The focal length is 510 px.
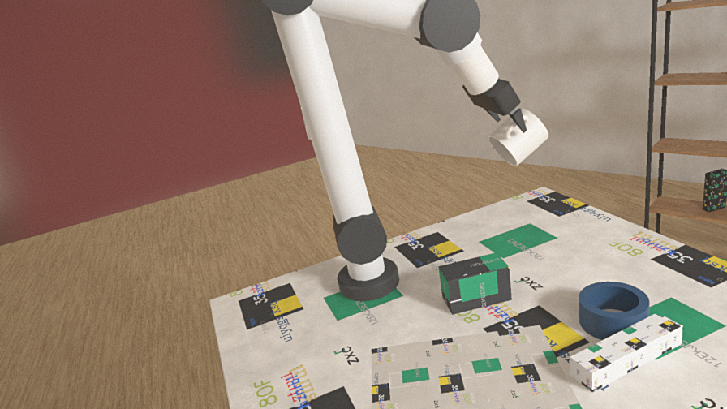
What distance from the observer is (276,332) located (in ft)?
3.325

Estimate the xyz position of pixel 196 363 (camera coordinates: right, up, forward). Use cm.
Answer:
(-81.3, -77.7, 250.3)

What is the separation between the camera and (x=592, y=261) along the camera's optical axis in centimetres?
104.4

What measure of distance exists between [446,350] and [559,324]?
0.201m

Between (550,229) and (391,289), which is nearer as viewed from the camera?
(391,289)

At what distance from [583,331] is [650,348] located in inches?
4.41

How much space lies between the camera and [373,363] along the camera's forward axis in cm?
87.9

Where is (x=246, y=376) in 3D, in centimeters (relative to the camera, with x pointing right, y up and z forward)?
(-20.7, -30.4, 90.6)

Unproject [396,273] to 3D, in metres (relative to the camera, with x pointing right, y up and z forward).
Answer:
(0.069, -0.144, 1.079)

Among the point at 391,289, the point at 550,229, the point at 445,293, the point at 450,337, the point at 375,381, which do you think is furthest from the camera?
the point at 550,229

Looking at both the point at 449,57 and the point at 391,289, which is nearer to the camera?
the point at 449,57

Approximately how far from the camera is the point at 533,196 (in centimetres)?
137.6

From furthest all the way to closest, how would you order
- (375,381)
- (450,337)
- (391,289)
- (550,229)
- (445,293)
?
(550,229) → (391,289) → (445,293) → (450,337) → (375,381)

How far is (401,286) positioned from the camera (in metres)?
1.085

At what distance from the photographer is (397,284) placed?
1.086 metres

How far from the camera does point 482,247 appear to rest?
1174mm

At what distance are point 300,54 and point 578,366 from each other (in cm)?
66.5

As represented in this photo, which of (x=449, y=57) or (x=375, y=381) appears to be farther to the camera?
(x=449, y=57)

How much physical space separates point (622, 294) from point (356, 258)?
482mm

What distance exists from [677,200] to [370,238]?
212.3cm

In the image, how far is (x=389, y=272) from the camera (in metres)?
1.079

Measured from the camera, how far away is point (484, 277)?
94.6cm

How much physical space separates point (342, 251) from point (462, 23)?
47.2cm
